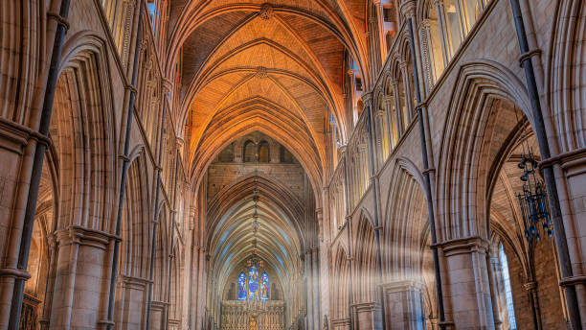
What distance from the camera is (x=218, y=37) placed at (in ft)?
71.8

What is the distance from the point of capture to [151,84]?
587 inches

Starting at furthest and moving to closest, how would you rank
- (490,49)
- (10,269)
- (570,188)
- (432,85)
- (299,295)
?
(299,295) → (432,85) → (490,49) → (570,188) → (10,269)

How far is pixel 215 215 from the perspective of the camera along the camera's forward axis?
1361 inches

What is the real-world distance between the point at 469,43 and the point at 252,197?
1094 inches

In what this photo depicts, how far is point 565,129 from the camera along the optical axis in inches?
276

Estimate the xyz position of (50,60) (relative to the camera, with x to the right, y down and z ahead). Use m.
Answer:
(-3.15, -1.35, 6.77)

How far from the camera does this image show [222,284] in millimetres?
54344

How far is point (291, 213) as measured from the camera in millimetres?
35375

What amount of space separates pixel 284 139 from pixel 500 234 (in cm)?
1374

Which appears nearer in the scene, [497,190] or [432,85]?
[432,85]

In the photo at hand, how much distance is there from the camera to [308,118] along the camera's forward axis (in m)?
27.4

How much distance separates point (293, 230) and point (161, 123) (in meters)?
23.0

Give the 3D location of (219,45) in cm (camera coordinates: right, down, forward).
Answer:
(-310, -504, 2200)

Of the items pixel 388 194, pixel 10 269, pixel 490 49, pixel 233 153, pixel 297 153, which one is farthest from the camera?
pixel 233 153

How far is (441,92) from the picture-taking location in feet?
36.4

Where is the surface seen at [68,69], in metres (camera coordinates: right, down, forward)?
(-3.80, -1.61, 8.81)

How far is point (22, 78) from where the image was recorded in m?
6.30

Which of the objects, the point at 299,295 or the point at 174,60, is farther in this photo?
the point at 299,295

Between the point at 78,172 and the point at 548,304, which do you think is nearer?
the point at 78,172

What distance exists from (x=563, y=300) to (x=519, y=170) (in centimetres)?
425

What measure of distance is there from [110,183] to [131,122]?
173 centimetres

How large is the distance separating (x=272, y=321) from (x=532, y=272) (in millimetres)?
38820
